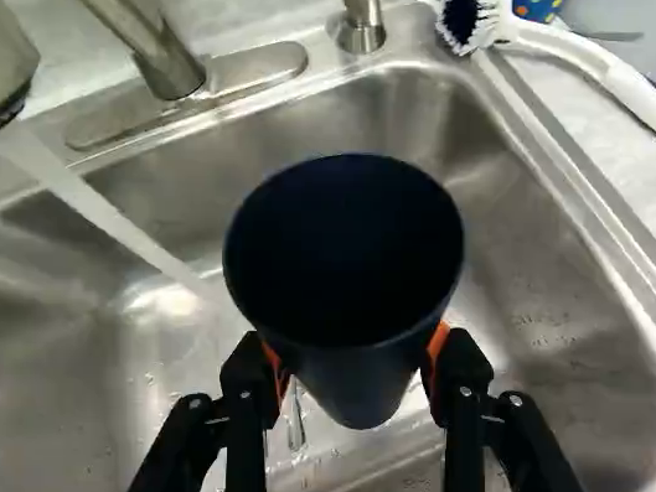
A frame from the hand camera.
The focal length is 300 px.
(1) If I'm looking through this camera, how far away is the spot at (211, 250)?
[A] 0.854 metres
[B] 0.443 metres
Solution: [B]
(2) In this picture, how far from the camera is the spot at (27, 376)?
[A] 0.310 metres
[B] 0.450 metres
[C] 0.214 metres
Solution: [A]
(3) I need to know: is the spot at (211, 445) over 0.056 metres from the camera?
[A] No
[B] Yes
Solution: [B]
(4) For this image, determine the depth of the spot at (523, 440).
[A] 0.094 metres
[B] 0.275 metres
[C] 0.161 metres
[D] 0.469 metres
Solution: [A]
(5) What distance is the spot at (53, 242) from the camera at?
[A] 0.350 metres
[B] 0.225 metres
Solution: [A]
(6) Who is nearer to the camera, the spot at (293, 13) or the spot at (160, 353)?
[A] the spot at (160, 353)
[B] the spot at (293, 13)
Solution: [B]
